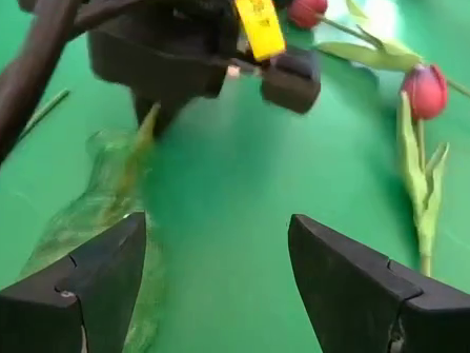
Taken left-right from the claw, the red tulip located at (425, 85) is located 17 centimeters to the right.
The left-right offset of the stem located at (467, 93) with respect to the end effector is 23 centimeters to the right.
The stem located at (467, 93) lies ahead of the gripper tips, along the gripper axis, by 20 centimeters.
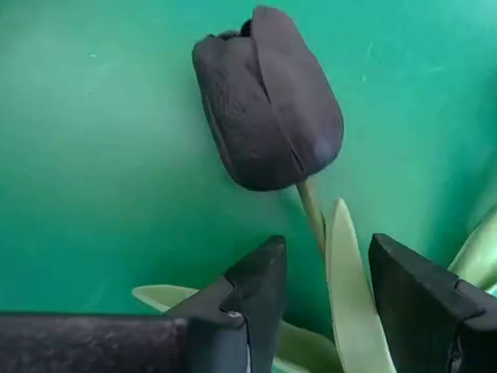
Taken left-right from the claw, the leaf located at (360, 341) is located 1 centimeter to the right.
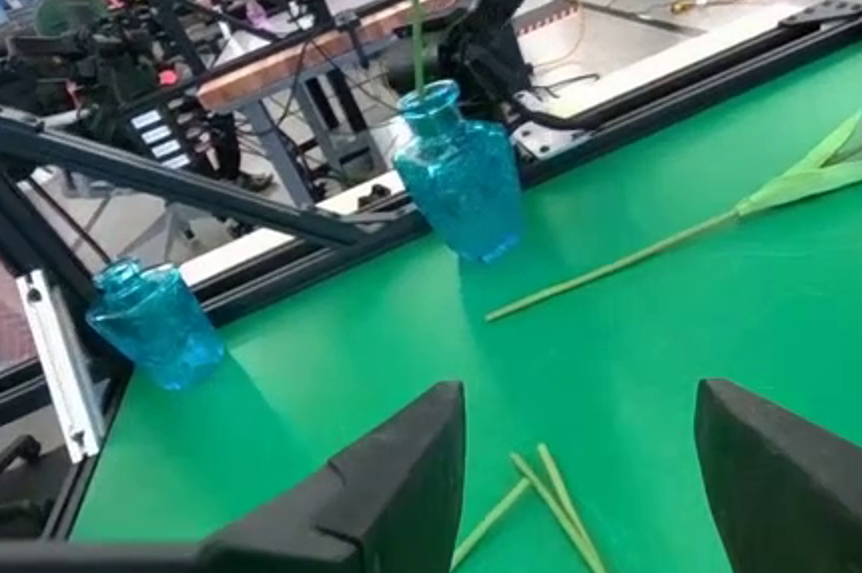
Taken left-right from the claw, the leaf located at (794, 185) is located 17 centimeters to the right.
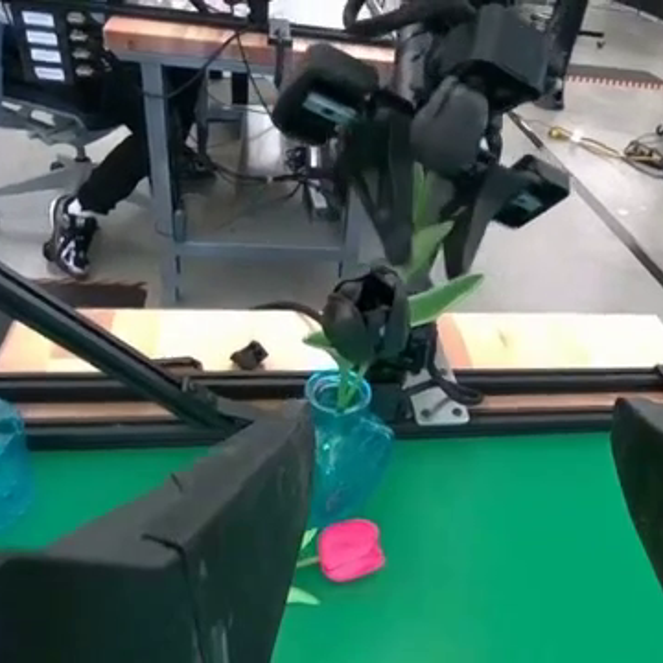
Taken left-right from the claw, the dark tulip located at (365, 312) is located 3 centimeters to the left.
